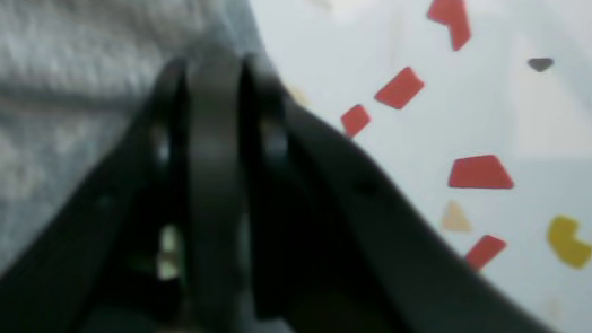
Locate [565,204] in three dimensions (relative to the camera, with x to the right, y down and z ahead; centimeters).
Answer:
(6.1, 0.8, 15.0)

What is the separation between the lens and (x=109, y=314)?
7.2 cm

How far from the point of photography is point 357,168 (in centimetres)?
8.9

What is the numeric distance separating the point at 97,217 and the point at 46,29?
0.152 ft

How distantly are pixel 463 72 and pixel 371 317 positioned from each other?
0.09 metres

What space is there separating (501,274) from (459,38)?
0.181 ft

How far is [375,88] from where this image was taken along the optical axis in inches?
5.52

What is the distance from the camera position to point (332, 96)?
139 mm

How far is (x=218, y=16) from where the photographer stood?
4.49 inches

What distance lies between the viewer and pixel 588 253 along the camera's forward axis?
15.2 cm

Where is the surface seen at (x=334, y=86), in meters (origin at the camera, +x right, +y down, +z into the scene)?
(0.008, -0.018, 0.139)

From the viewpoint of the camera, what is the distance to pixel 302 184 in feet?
0.30

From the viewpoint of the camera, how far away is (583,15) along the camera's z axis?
143 millimetres

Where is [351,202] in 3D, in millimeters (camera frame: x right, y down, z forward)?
(7, 4, 82)

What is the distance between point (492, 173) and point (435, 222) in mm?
17

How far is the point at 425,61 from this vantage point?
0.14 metres
